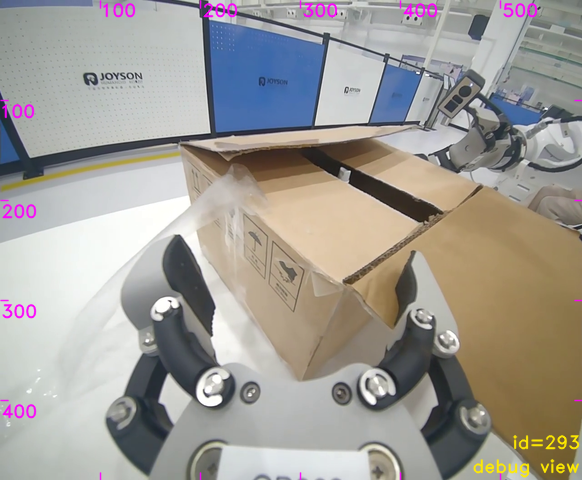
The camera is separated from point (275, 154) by 0.25 meters.
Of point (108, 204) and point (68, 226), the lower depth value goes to point (68, 226).
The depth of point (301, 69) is 2.49 meters.
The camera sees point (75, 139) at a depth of 1.56 meters.
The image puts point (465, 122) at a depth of 5.60 meters.
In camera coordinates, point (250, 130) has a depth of 2.55 meters.
